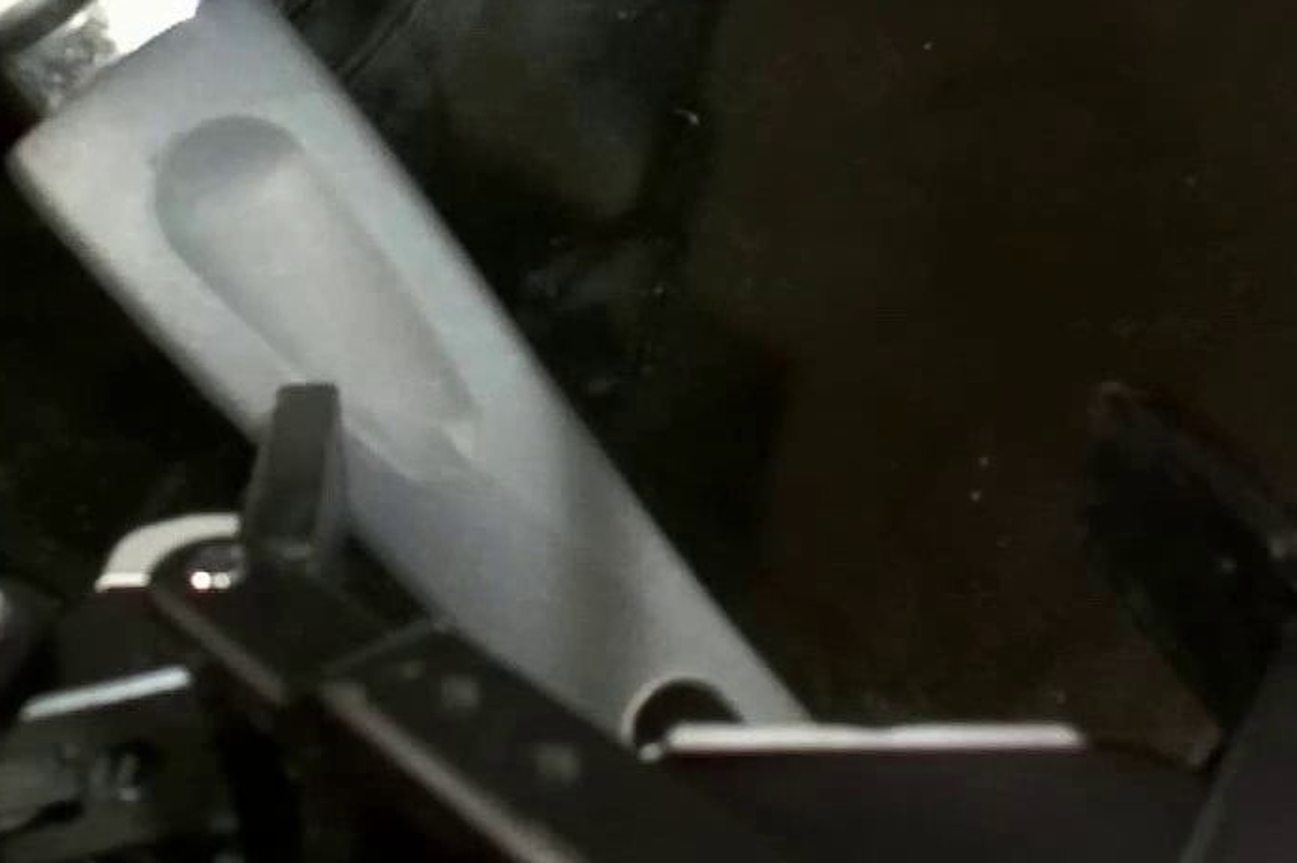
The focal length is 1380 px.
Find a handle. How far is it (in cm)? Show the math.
Position in the image: (209, 173)
Edges: (122, 60), (631, 714)
Size in pixels = √((631 - 122)² + (714 - 60)²) = 829 px
True size ≈ 10.6 cm
Distance from the camera = focal length · true size / size in pixels = 1380 · 10.6 / 829 = 17.6 cm
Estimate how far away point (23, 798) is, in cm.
10.7
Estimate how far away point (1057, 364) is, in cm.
29.1
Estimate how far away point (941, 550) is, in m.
0.289
